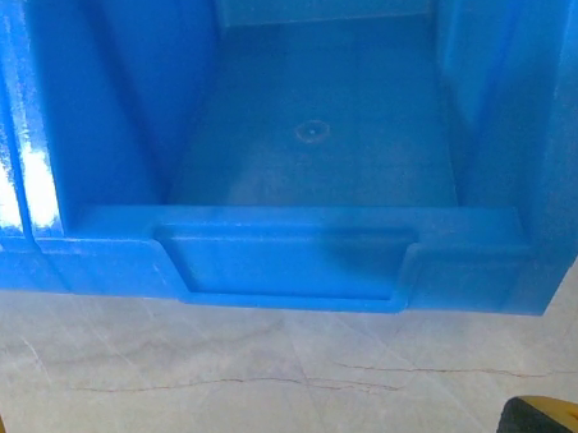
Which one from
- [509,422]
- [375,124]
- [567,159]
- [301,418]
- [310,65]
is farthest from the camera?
[310,65]

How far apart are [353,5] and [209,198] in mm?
165

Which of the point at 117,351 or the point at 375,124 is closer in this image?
the point at 117,351

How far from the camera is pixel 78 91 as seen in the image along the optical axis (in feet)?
0.506

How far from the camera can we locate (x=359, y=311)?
0.160 m

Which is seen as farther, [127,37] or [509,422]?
[127,37]

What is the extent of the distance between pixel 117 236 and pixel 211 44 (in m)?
0.190

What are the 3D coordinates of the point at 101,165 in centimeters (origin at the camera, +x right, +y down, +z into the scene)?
(-6.4, -1.8, 16.8)

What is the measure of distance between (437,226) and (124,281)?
98mm

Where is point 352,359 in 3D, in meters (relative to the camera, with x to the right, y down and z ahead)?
(0.022, 0.049, 0.173)

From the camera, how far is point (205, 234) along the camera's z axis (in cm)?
14.2

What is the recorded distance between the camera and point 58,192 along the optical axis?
144 millimetres

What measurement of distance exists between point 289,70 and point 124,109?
129 millimetres

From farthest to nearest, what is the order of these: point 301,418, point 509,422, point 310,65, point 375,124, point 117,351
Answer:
point 310,65 > point 375,124 > point 117,351 > point 301,418 > point 509,422

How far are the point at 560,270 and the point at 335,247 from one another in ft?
0.193

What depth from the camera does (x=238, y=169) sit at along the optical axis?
23.8 cm

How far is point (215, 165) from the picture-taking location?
0.791ft

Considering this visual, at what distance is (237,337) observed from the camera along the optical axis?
0.595 feet

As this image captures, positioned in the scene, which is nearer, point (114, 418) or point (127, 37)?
point (114, 418)

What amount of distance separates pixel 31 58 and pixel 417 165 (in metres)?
0.162

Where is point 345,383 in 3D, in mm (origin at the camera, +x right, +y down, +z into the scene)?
(19, 56, 167)

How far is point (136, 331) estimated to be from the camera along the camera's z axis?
0.611 ft

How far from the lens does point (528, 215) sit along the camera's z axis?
134 millimetres
